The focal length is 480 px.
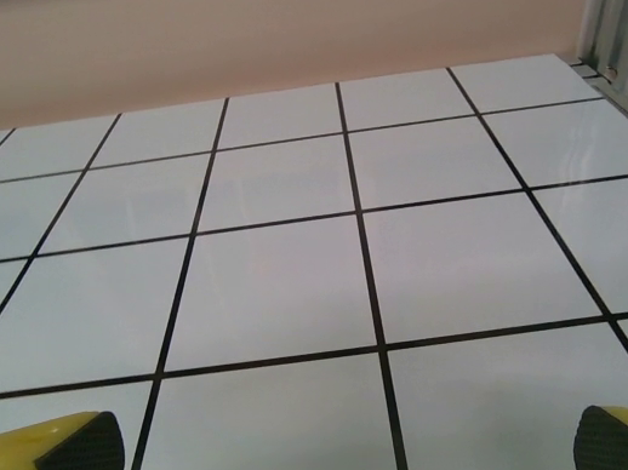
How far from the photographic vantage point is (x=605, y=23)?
0.426 metres

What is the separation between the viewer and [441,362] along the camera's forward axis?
19.6 cm

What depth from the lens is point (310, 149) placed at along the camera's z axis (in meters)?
0.351

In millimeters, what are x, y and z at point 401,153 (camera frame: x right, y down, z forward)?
(61, -56, 330)

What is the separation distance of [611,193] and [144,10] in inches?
15.42

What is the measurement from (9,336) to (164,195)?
0.126 metres

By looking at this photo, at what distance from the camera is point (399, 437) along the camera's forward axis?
0.174m

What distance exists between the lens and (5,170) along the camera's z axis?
1.295 feet

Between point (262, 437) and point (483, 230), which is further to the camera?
point (483, 230)

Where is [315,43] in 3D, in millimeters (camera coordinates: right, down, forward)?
(2, -174, 443)

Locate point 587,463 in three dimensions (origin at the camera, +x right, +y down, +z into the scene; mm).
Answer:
(52, 43, 86)

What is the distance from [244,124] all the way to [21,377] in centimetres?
24.6

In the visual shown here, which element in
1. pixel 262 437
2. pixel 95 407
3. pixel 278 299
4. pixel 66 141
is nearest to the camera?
pixel 262 437

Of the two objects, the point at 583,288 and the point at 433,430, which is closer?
the point at 433,430

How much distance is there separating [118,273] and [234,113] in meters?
0.194

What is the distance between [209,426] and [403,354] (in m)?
0.085

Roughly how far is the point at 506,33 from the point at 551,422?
385mm

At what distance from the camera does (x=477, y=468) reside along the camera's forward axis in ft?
0.526

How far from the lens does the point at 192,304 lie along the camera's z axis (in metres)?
0.246

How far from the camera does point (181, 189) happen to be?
0.335 metres

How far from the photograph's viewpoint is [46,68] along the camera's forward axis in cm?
45.2

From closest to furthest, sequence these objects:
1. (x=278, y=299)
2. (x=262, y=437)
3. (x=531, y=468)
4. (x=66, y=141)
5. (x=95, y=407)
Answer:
(x=531, y=468)
(x=262, y=437)
(x=95, y=407)
(x=278, y=299)
(x=66, y=141)

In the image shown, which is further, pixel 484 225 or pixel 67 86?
pixel 67 86
